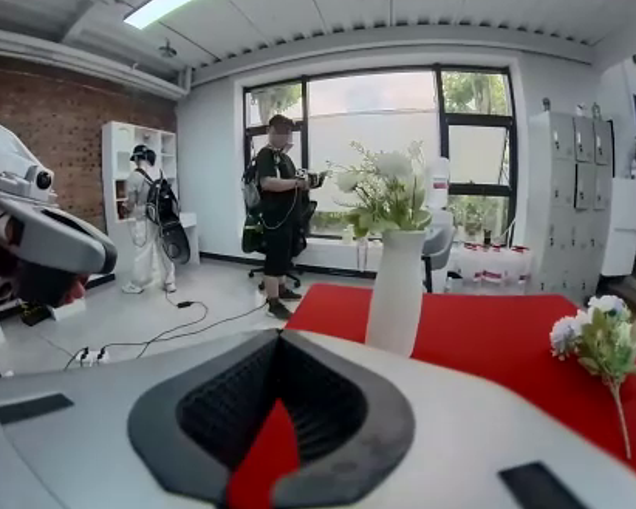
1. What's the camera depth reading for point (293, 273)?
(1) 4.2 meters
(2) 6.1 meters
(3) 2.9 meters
3
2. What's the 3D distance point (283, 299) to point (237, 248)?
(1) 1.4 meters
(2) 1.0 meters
1
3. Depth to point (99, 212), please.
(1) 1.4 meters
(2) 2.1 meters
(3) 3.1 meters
2
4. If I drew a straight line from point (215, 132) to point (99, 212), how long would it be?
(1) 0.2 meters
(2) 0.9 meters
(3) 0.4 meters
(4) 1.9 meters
4
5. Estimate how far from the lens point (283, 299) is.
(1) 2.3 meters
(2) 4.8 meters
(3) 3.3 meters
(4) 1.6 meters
1
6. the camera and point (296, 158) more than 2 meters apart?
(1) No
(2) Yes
2
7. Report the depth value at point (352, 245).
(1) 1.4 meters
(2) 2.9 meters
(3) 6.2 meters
2
